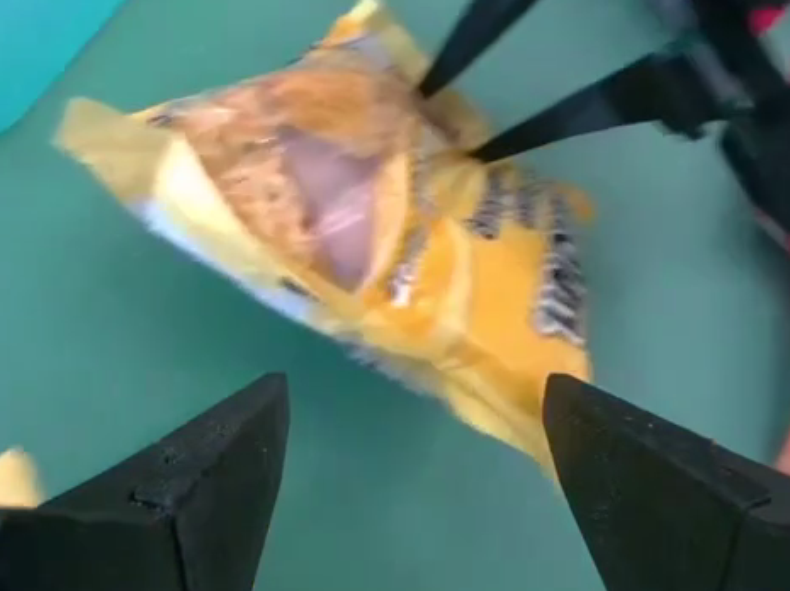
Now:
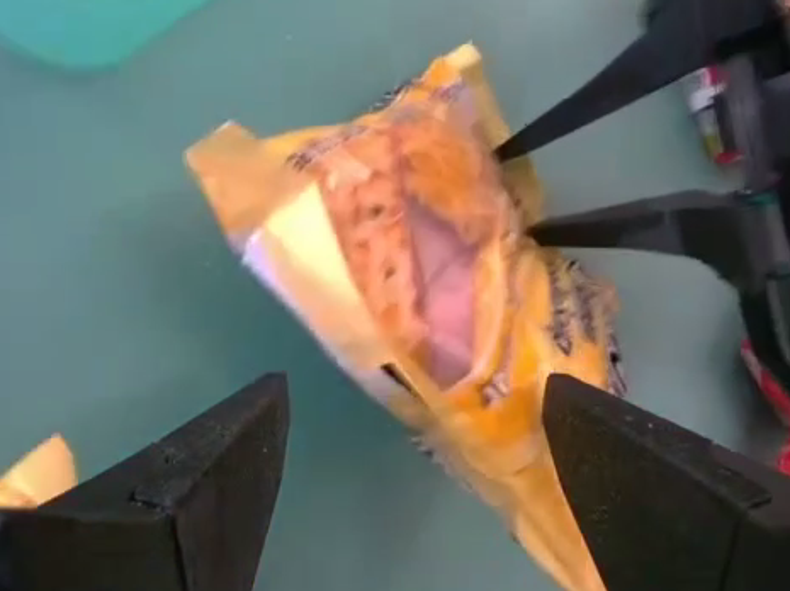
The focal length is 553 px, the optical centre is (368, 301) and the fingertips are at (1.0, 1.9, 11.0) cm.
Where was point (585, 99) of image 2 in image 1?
[483, 10]
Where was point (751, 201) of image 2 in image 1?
[675, 46]
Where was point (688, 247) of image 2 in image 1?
[623, 113]
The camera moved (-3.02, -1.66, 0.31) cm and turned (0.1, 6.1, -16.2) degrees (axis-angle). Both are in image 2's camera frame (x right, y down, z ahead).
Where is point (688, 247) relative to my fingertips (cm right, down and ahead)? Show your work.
In image 1: (623, 113)
Lens distortion: small
Without the rotation = (623, 113) rotated by (-0.1, -6.1, 16.2) degrees = (595, 190)
Shift in x = 595 - 688 = -93 px
Pixels from centre = 595 - 368 = 227 px
Depth = (focal length · move right - pixels from centre · move ahead) / shift = (553 · (-3.02) - 227 · 0.31) / (-93) = (-1670.06 - 70.37) / (-93) = -1740.43 / (-93) = 18.7 cm
Right of the camera ≈ 11.0 cm
Down from the camera ≈ -1.9 cm
From the fingertips = (right, down, depth) - fingertips = (11.0, -1.9, 18.7) - (1.0, 1.9, 11.0) = (10.0, -3.8, 7.7) cm
Is that point where the fingertips would close? no
